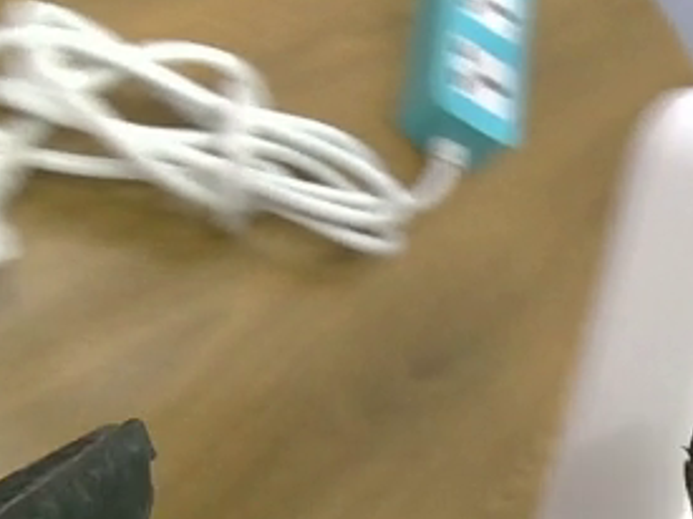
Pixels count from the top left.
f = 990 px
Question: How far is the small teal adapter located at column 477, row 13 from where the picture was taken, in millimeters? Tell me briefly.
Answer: 491 millimetres or so.

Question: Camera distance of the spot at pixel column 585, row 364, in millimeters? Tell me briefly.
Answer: 174 millimetres from the camera.

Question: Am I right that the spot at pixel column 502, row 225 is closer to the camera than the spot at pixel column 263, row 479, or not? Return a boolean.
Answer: False

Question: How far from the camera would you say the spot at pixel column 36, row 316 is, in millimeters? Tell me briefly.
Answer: It's roughly 342 millimetres from the lens.

